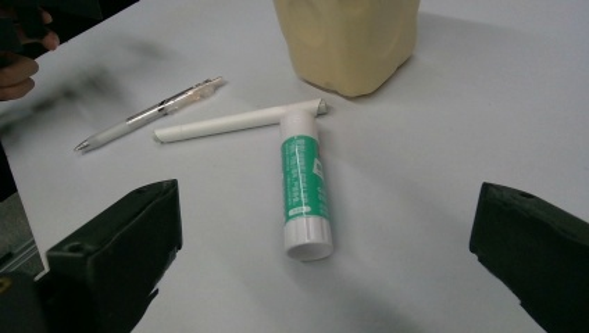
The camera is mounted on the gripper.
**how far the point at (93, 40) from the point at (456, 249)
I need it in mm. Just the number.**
535

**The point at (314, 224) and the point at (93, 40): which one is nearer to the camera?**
point at (314, 224)

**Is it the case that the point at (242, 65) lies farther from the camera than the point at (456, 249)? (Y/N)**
Y

